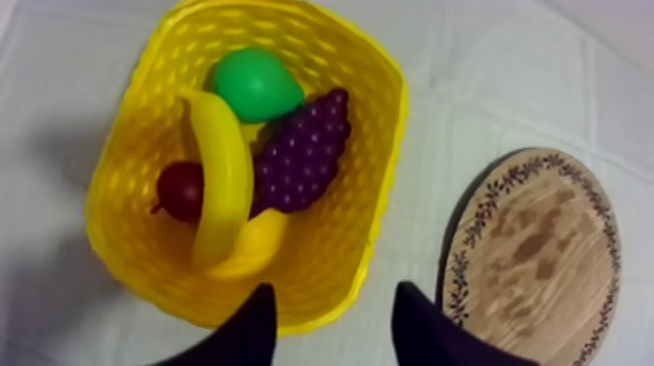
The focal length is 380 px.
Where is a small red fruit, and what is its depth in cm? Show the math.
Pixel: (180, 190)
Edge pixels: (175, 218), (184, 161)
Apparent size = √((184 − 175)² + (218 − 161)²) = 58 px
Real size ≈ 4.6 cm
Depth = focal length × real size / apparent size = 380 × 4.6 / 58 = 30.1 cm
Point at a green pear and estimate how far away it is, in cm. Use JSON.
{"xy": [255, 82], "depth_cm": 28.8}
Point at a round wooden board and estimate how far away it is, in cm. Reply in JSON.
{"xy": [535, 254], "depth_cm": 37.7}
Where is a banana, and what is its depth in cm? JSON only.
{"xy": [225, 185], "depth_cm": 25.7}
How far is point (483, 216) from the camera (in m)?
0.366
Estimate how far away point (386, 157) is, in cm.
25.9
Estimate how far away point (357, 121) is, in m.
0.304
